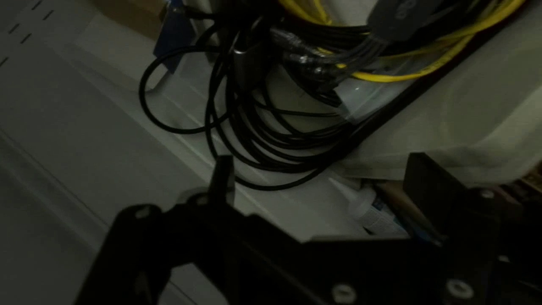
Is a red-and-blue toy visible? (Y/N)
N
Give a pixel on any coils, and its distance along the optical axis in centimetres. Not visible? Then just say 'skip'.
263,153, 37.8 centimetres
